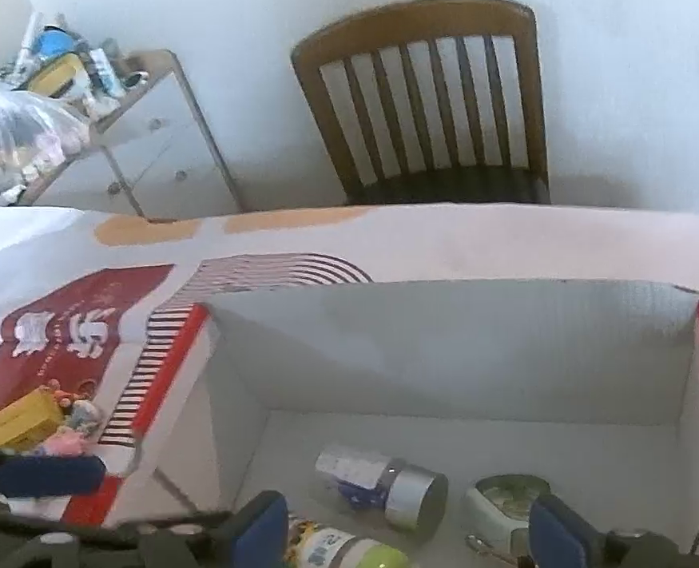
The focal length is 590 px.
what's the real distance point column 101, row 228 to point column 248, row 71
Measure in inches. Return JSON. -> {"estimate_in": 24.7}
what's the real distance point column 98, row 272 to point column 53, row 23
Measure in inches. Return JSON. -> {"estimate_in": 38.1}
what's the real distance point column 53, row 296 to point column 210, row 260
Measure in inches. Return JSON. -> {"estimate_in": 8.3}
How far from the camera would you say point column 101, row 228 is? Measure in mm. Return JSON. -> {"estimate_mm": 728}
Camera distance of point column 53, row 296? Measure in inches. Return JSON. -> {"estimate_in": 24.6}
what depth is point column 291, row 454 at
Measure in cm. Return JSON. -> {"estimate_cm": 36.9}
